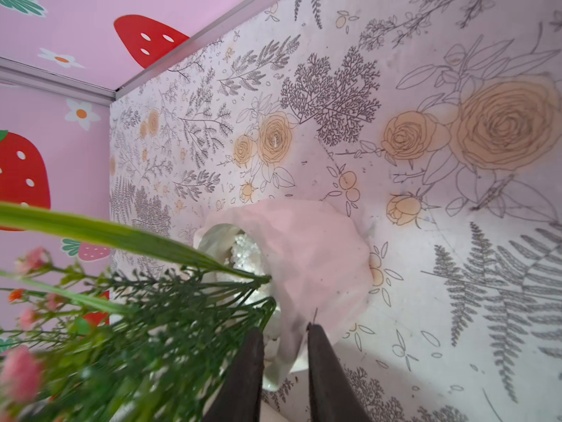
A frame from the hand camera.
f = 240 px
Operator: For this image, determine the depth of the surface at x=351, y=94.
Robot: 6.2in
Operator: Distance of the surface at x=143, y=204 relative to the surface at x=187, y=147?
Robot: 6.5in
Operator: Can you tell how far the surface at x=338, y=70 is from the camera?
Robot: 6.5in
